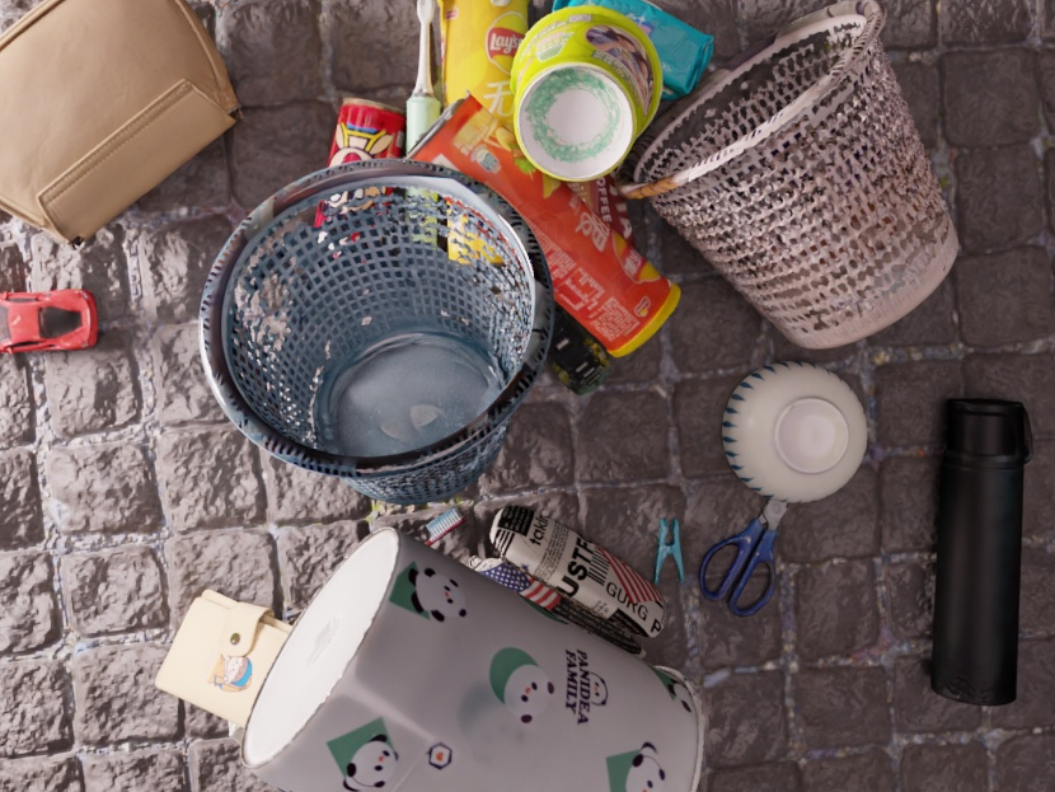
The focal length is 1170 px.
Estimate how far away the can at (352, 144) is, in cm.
90.3
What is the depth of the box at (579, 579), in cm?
93.9
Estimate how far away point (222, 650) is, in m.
0.887
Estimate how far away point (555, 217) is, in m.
0.807
